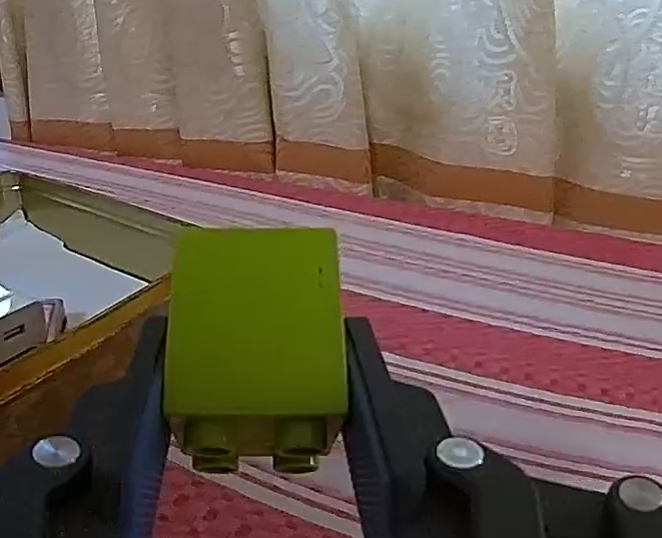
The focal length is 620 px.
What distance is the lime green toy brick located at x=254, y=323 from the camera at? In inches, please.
4.2 inches
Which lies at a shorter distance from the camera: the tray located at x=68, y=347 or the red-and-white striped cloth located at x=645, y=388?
The tray
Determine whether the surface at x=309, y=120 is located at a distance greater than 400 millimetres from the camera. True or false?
True
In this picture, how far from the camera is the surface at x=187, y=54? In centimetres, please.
51.6 centimetres
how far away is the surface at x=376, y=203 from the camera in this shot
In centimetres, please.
50.9 centimetres
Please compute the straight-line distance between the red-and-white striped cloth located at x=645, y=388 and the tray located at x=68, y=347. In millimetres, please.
276 millimetres
